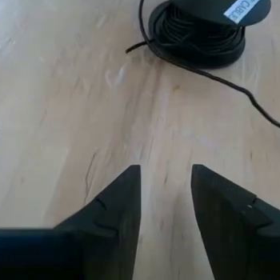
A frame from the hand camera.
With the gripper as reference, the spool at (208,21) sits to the right.
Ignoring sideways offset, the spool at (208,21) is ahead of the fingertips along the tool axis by 2.0 in.
